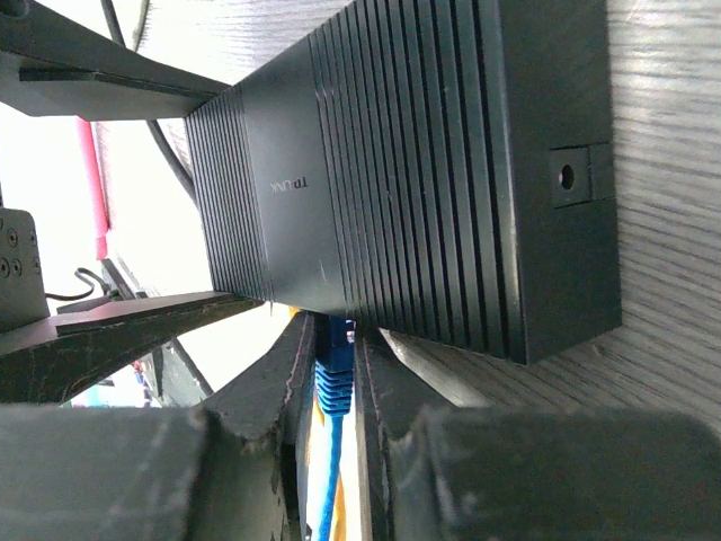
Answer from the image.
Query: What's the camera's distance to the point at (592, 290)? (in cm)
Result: 8.6 cm.
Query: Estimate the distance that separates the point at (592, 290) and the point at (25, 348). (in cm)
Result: 12.4 cm.
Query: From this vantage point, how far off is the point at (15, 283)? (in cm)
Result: 15.3 cm.
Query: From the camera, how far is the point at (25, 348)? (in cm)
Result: 11.3 cm.
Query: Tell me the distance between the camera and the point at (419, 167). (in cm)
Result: 8.9 cm.
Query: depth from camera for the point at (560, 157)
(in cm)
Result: 7.9 cm.
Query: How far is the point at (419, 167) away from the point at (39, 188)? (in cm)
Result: 73.8 cm.
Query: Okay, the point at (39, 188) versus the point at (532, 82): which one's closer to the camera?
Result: The point at (532, 82).
